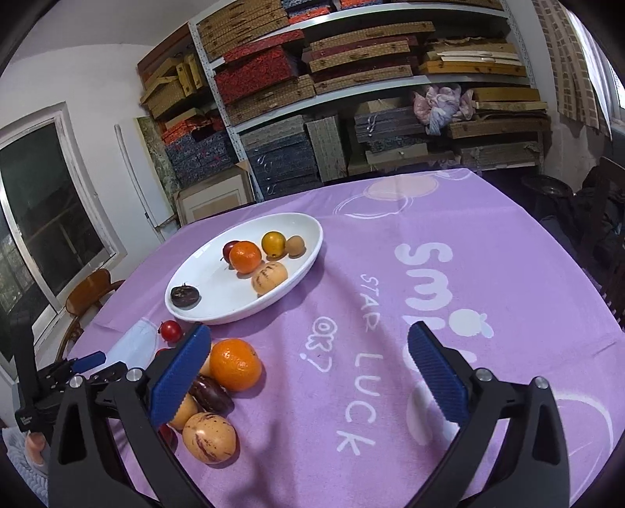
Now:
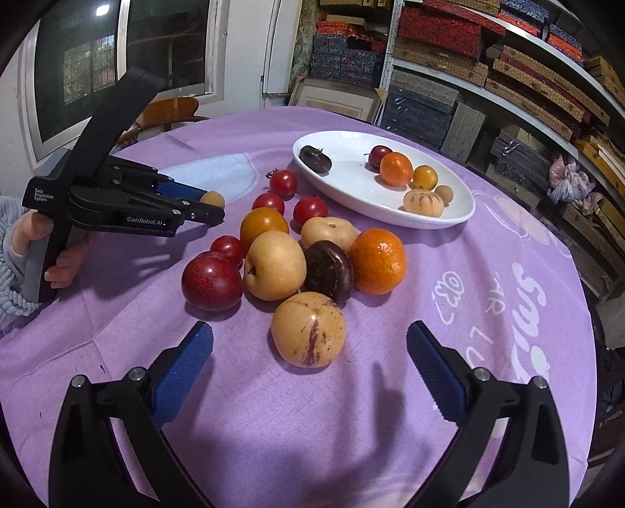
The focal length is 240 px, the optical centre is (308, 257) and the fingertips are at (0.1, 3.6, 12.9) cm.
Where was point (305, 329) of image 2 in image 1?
[194, 442]
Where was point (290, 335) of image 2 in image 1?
[191, 448]
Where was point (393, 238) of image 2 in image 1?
[232, 342]
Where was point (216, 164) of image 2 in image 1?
[130, 338]
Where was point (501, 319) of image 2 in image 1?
[380, 329]
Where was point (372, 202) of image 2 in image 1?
[224, 314]
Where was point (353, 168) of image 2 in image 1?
[220, 276]
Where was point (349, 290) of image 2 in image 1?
[224, 397]
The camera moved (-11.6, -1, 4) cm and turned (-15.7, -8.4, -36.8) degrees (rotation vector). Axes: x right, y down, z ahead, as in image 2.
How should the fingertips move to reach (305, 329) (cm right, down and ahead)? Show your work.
In image 1: (194, 442)
Lens distortion: too large to triangulate
Estimated depth ≈ 12.2 cm
Right of the camera = (x - centre x) · depth / focal length = (305 - 308) · 12.2 / 240 = -0.2 cm
Down from the camera = (y - centre y) · depth / focal length = (329 - 257) · 12.2 / 240 = 3.7 cm
From the fingertips = (right, down, depth) - fingertips = (-0.2, 3.7, 12.2) - (0.1, 3.6, 12.9) = (-0.3, 0.1, -0.7) cm
Between the fingers? yes
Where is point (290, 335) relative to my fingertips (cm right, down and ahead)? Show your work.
In image 1: (191, 448)
Lens distortion: too large to triangulate
Estimated depth ≈ 12.4 cm
Right of the camera ≈ -1.0 cm
Down from the camera ≈ 4.2 cm
From the fingertips = (right, down, depth) - fingertips = (-1.0, 4.2, 12.4) - (0.1, 3.6, 12.9) = (-1.1, 0.6, -0.5) cm
Between the fingers? yes
